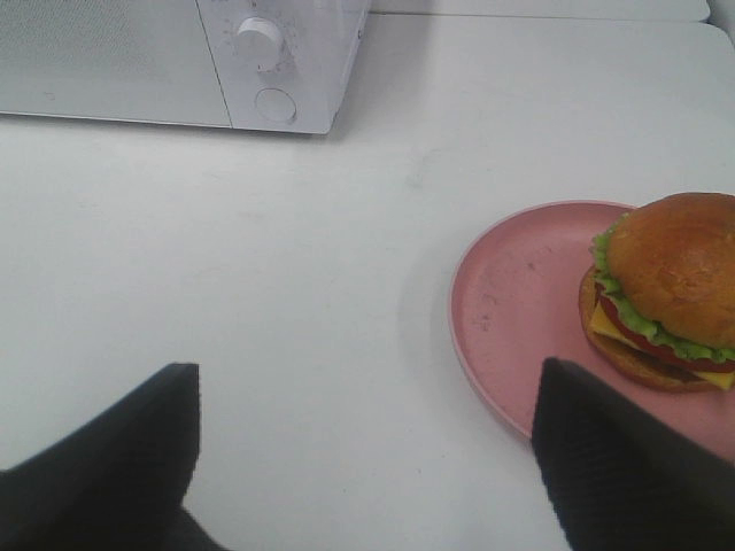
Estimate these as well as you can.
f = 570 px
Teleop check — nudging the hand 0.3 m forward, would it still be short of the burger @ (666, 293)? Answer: no
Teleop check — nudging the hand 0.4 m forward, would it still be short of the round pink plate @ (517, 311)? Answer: no
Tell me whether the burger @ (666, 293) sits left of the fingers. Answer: no
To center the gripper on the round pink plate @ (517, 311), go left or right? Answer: right
